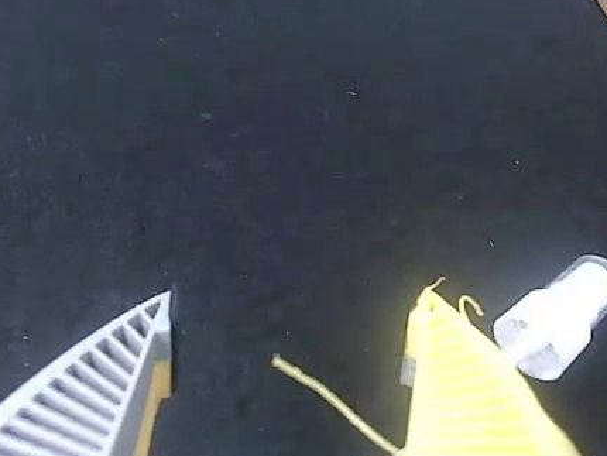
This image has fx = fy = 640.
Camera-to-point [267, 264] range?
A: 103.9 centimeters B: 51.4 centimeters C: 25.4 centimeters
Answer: C: 25.4 centimeters
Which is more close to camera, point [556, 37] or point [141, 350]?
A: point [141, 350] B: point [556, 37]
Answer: A: point [141, 350]
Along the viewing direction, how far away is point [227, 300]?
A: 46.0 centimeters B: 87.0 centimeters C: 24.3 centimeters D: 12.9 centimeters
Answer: C: 24.3 centimeters
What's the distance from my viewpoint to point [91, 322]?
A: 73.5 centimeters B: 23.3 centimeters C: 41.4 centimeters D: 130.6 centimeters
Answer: B: 23.3 centimeters
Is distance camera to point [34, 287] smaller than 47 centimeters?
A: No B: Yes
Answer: B: Yes
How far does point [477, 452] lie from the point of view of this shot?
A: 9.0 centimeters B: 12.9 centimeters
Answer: A: 9.0 centimeters
